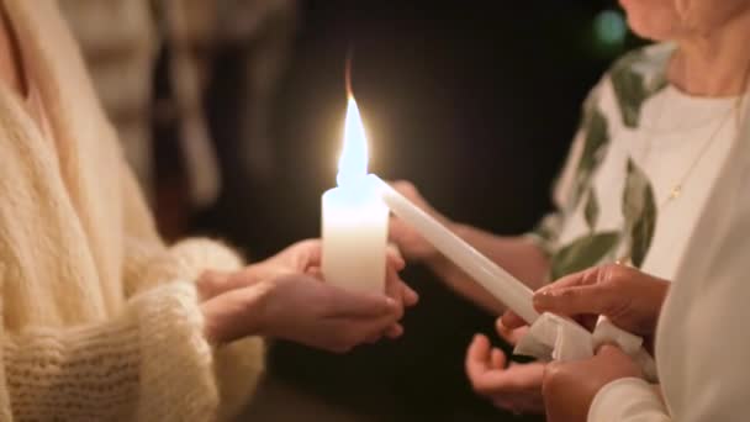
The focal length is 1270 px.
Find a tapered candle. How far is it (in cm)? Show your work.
Pixel: (461, 253)
Edges: (368, 177), (538, 316)
Size in the image = sqrt((538 - 368)^2 + (316 - 177)^2) = 220 px
Physical size: about 19.0 cm
Depth = focal length * physical size / size in the image = 1270 * 19.0 / 220 = 109.7 cm
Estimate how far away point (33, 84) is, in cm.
125.3
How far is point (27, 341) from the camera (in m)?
1.16
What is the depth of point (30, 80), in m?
1.25
